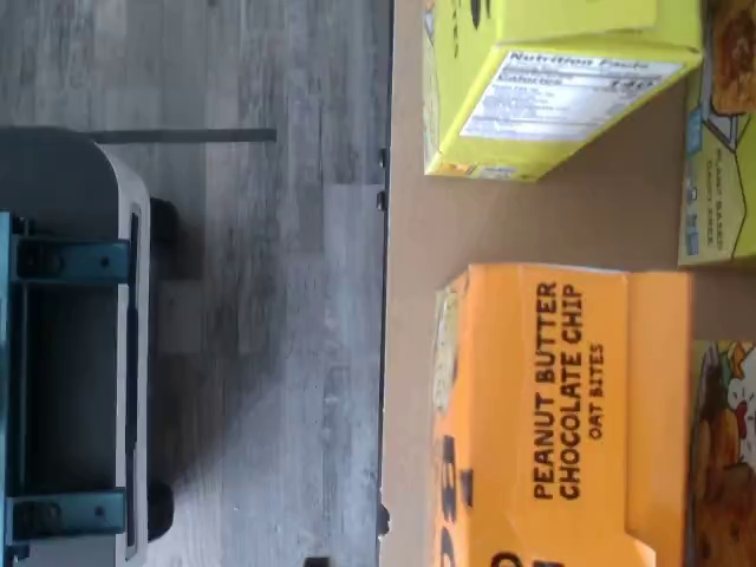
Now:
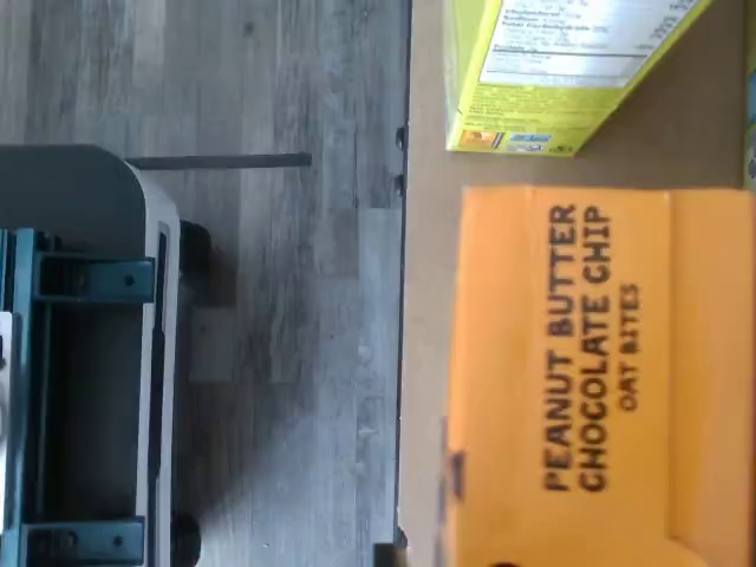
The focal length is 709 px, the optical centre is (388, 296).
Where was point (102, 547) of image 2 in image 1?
[84, 517]
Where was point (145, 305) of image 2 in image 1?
[120, 285]
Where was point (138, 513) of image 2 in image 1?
[118, 484]
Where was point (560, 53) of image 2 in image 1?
[528, 121]
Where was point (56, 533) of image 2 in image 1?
[39, 505]
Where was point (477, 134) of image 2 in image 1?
[453, 165]
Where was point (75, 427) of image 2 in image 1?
[53, 403]
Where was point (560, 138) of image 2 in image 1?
[525, 170]
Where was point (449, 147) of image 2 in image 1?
[427, 172]
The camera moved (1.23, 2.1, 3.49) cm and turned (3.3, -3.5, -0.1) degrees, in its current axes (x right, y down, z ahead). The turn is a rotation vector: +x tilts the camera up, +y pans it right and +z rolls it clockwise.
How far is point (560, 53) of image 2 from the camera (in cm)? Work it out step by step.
In image 1: (528, 121)
Lens distortion: small
Without the rotation = (528, 121) rotated by (-3.3, 3.5, 0.1) degrees = (572, 162)
Disparity in y = 162 - 53 = 109 px
Pixels from centre = 162 - 296 = -134 px
Depth = (focal length * move down - pixels from centre * move ahead) / disparity = (709 * 2.1 - (-134) * 3.49) / 109 = (1488.9 - (-467.66)) / 109 = 1956.56 / 109 = 18.0 cm
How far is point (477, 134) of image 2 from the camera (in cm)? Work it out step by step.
In image 1: (453, 165)
Lens distortion: small
Without the rotation = (453, 165) rotated by (-3.3, 3.5, 0.1) degrees = (496, 206)
Disparity in y = 206 - 134 = 72 px
Pixels from centre = 206 - 296 = -90 px
Depth = (focal length * move down - pixels from centre * move ahead) / disparity = (709 * 2.1 - (-90) * 3.49) / 72 = (1488.9 - (-314.1)) / 72 = 1803 / 72 = 25.0 cm
